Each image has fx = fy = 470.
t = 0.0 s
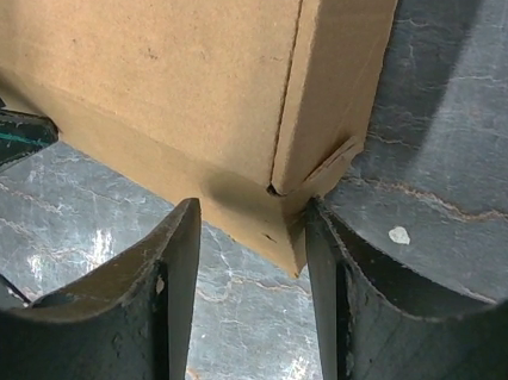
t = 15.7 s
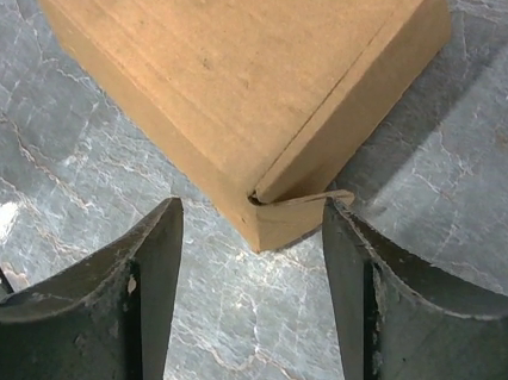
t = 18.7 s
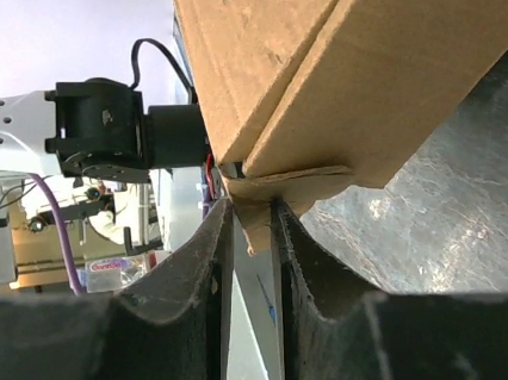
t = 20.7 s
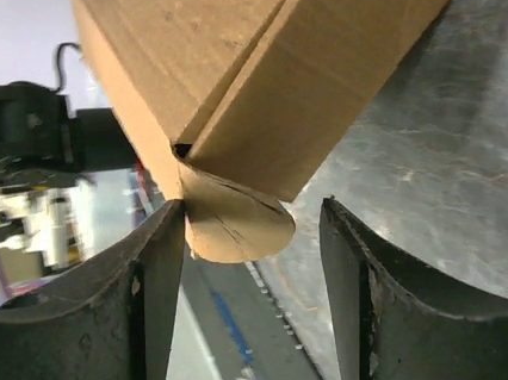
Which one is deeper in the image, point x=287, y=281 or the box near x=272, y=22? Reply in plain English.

Point x=287, y=281.

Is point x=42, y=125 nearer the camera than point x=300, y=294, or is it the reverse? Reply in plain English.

point x=300, y=294

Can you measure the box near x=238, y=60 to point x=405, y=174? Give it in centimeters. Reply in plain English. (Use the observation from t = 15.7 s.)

Close to 8.1 centimeters.

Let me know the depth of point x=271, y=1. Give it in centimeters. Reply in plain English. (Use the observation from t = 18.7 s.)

Estimated at 11.3 centimeters.

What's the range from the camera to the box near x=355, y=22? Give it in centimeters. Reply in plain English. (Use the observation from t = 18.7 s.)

Estimated at 9.3 centimeters.

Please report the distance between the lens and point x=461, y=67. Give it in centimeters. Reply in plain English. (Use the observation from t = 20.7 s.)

That's 14.6 centimeters.

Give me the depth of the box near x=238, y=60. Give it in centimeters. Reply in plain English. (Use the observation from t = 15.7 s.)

Close to 16.7 centimeters.

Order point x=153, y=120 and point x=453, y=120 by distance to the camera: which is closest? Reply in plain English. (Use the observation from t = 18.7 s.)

The nearer one is point x=453, y=120.

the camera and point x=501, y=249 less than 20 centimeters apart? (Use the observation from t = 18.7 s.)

Yep.

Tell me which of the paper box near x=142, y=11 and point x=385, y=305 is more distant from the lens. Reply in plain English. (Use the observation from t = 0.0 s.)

The paper box near x=142, y=11 sits farther back.

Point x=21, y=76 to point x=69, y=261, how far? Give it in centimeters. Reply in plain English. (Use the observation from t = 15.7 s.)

My estimate is 13.2 centimeters.

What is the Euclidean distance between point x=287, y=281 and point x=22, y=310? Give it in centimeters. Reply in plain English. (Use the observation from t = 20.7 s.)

About 20.3 centimeters.

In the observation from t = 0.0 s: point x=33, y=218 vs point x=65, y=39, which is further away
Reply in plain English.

Probably point x=33, y=218.

